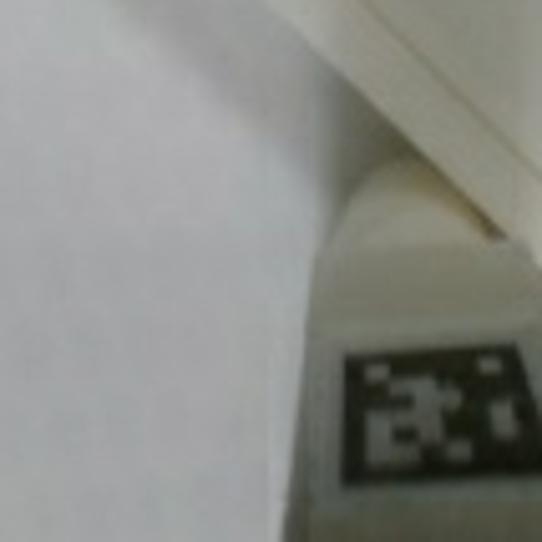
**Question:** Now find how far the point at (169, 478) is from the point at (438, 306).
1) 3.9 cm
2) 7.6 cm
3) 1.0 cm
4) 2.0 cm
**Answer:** 2

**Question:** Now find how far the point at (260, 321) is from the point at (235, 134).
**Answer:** 2.0 cm.

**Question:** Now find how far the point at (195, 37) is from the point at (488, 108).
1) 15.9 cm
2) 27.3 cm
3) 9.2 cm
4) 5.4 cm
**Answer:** 4

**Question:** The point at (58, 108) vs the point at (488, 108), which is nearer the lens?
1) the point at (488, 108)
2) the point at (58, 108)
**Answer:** 1

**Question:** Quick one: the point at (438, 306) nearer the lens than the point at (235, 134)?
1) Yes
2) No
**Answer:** 1

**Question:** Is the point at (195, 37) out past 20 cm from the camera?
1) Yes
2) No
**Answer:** 2

